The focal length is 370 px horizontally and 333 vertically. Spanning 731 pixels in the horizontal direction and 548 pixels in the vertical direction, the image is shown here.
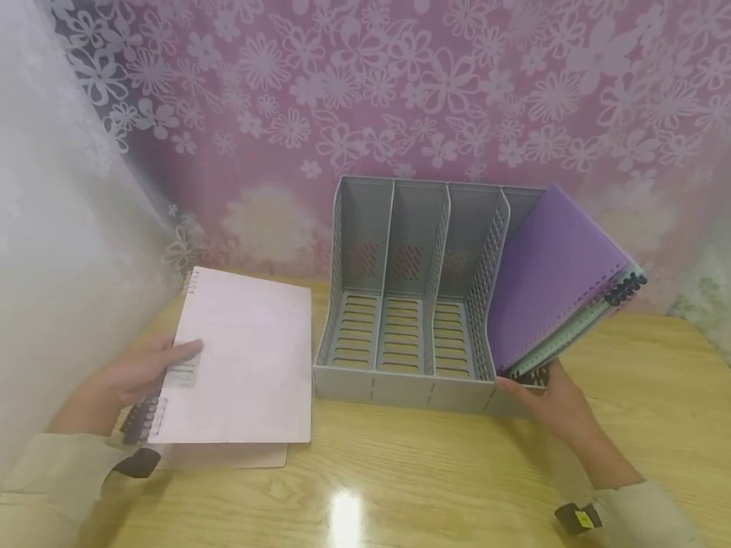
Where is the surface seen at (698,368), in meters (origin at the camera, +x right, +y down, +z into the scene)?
(0.554, 0.174, 0.602)

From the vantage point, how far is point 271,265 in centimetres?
76.4

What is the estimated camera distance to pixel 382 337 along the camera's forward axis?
0.635m

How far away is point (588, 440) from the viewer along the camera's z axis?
1.217ft

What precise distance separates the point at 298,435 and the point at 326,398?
8.7 centimetres

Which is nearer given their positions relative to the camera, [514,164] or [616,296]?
[616,296]

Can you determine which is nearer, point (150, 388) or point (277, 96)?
point (150, 388)

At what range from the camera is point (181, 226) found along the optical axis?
2.262 ft

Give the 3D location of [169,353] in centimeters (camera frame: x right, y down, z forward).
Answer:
(-24.0, 10.8, 45.2)

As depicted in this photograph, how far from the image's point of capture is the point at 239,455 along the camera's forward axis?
1.527 ft

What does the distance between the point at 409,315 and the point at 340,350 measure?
0.156 metres

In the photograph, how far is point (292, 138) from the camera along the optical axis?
0.555m

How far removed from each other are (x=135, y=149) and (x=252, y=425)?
1.548 feet

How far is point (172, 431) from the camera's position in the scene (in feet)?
1.336

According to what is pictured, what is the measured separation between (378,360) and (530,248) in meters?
0.303

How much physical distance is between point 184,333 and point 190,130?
351 mm

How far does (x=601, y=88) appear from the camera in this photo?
47.0 cm

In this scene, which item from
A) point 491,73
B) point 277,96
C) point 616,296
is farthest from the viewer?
point 277,96

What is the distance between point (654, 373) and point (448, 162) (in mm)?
506

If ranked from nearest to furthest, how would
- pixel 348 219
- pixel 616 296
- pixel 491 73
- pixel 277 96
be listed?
pixel 616 296 < pixel 491 73 < pixel 277 96 < pixel 348 219

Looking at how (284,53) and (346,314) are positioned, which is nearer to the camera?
(284,53)

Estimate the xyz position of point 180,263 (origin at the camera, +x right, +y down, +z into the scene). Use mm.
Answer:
(-352, -22, 702)

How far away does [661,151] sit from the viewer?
0.518m
